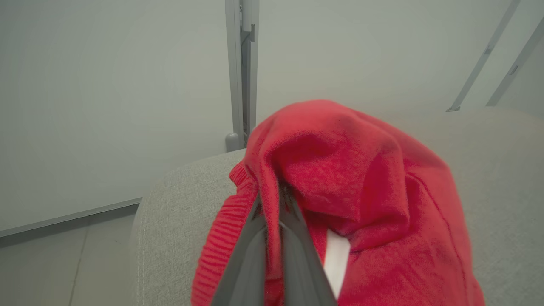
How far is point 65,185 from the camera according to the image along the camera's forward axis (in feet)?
1.637

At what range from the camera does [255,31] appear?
457 mm

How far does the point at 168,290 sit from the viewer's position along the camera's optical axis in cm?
17.2

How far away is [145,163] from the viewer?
1.806ft

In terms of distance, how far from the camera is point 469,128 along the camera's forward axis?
0.375 meters

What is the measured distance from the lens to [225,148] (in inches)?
24.38

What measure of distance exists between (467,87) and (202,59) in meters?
1.057

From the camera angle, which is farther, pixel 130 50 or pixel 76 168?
pixel 76 168

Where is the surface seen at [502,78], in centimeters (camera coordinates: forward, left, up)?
(87.9, -103.7, 41.4)

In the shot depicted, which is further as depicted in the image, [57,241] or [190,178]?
[57,241]

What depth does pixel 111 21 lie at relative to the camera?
1.164 ft

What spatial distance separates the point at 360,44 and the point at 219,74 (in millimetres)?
395

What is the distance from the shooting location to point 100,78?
1.311 feet

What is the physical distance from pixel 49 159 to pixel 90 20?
1.046 feet

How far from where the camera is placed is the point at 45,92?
375 millimetres

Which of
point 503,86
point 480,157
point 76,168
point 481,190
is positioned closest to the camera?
point 481,190

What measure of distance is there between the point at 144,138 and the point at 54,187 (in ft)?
0.828

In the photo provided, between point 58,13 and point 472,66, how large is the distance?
1.231 metres

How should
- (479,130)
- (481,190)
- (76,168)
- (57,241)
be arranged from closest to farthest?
1. (481,190)
2. (479,130)
3. (76,168)
4. (57,241)

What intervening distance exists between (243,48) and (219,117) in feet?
0.579

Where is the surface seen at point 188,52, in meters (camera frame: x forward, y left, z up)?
(0.432, 0.175, 0.247)

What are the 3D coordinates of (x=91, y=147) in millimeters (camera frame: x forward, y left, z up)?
(471, 419, 52)

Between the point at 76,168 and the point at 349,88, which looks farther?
the point at 349,88
